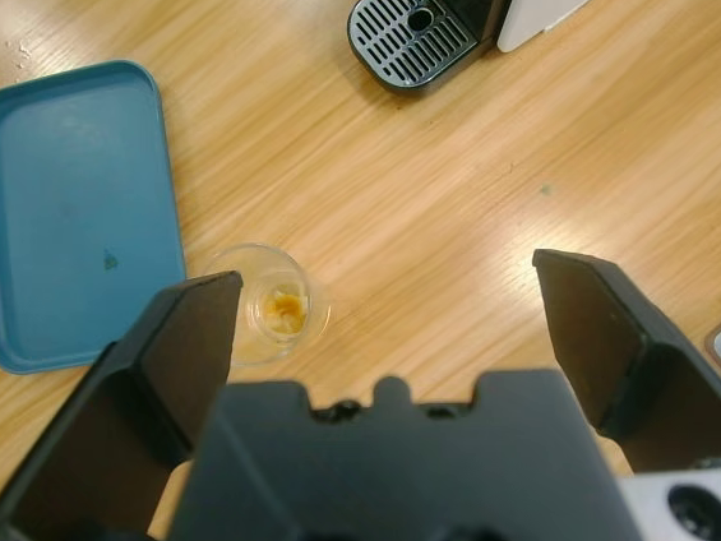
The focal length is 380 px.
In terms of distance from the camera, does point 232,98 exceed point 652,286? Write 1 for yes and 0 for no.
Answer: 1
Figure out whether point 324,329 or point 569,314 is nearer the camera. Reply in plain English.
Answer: In this photo, of point 569,314 and point 324,329, the one closer to the camera is point 569,314.
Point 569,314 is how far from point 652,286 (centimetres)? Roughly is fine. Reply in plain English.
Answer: The segment joining point 652,286 and point 569,314 has a length of 25 centimeters.
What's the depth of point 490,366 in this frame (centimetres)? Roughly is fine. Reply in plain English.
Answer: Measured from the camera, point 490,366 is 29 centimeters away.
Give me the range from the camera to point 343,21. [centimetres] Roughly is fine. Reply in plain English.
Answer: Point 343,21 has a depth from the camera of 33 centimeters.
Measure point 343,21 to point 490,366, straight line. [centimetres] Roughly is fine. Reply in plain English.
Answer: distance from point 343,21 to point 490,366 is roughly 31 centimeters
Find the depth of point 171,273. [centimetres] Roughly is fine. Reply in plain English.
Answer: Measured from the camera, point 171,273 is 32 centimeters away.
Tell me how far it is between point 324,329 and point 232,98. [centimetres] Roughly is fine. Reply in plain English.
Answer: In the real scene, point 324,329 and point 232,98 are separated by 20 centimeters, point to point.
